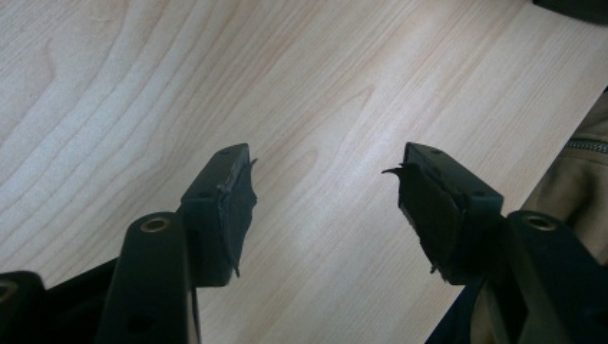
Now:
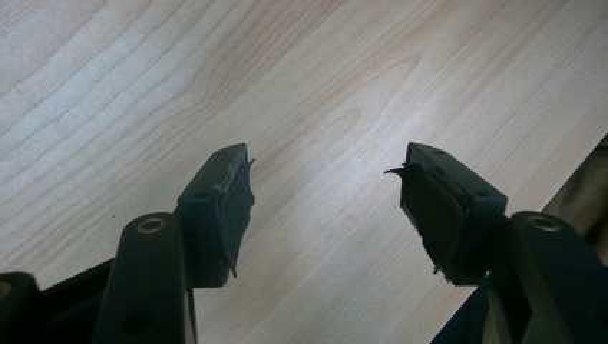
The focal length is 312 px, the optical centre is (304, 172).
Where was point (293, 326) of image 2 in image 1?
out of view
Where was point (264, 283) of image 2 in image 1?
[241, 327]
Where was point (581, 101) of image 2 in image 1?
[540, 110]
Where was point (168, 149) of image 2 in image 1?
[133, 214]
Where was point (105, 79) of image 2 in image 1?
[63, 155]
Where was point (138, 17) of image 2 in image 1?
[87, 90]
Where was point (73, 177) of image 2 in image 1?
[44, 252]
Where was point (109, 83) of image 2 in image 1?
[68, 158]
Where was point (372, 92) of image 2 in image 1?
[328, 130]
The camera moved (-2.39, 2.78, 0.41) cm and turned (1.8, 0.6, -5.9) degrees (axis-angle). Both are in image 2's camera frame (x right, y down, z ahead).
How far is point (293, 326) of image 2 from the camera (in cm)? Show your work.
Same point in image 1: out of view, so can't triangulate
Depth: about 16.3 cm
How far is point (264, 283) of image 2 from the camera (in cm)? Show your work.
Same point in image 1: (241, 327)
Lens distortion: small
Corrected for the turn = (241, 327) rotated by (-1.8, -0.6, 5.9) degrees = (220, 332)
Shift in y = 332 - 283 = 49 px
Pixels from centre = 332 - 172 = 160 px
Depth = (focal length * move down - pixels from centre * move ahead) / shift = (312 * 2.78 - 160 * 0.41) / 49 = (867.36 - 65.6) / 49 = 801.76 / 49 = 16.4 cm
